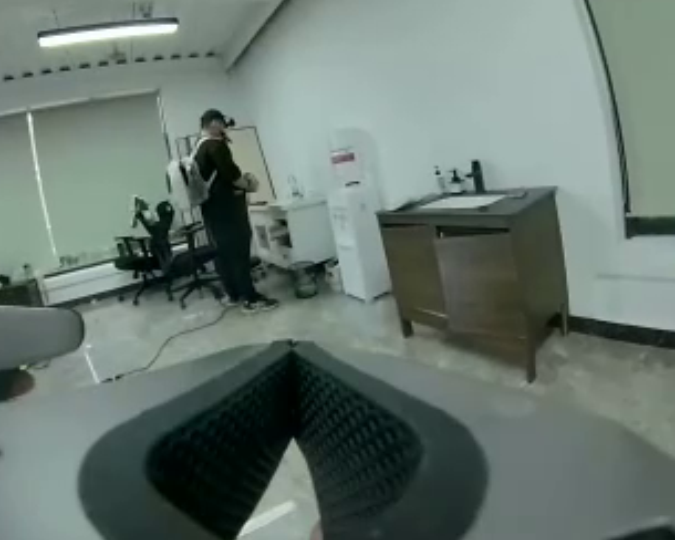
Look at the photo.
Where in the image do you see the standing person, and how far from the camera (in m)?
(224, 204), 2.56 m
